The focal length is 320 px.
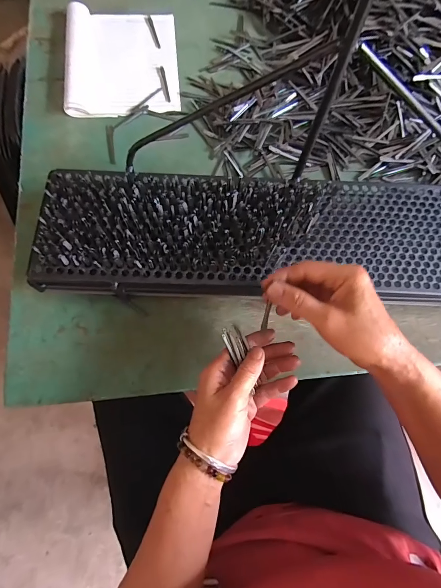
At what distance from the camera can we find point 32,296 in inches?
15.75

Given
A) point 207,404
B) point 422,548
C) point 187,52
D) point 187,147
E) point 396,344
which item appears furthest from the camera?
point 187,52

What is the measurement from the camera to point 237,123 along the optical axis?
46.8cm

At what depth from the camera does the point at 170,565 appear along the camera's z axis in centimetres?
25.7

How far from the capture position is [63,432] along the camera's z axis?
3.019 ft

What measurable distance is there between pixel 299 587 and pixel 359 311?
21.7 cm

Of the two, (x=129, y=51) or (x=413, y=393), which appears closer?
(x=413, y=393)

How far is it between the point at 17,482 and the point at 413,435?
3.506 ft

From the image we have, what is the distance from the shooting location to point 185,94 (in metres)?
0.503

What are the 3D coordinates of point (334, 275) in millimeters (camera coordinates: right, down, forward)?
(99, -16, 272)

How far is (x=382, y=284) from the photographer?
35.8cm

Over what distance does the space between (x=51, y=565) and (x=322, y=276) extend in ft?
3.638

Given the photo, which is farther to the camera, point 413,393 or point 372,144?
point 372,144

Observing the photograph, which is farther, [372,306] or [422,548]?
[422,548]

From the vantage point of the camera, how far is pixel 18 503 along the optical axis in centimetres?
90.3

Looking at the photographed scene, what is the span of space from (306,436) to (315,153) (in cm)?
41.0

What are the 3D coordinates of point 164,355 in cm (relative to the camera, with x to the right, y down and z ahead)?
(-7.1, 7.7, 39.8)

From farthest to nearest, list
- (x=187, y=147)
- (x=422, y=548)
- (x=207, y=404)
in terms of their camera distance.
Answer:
(x=187, y=147) → (x=422, y=548) → (x=207, y=404)

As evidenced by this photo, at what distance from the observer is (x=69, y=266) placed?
34.9cm

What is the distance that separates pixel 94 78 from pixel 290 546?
0.653 metres

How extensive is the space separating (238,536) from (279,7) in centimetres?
76.0

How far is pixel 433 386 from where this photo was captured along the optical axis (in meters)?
0.258

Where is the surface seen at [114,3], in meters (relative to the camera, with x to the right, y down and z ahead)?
(-0.181, -0.497, 0.538)
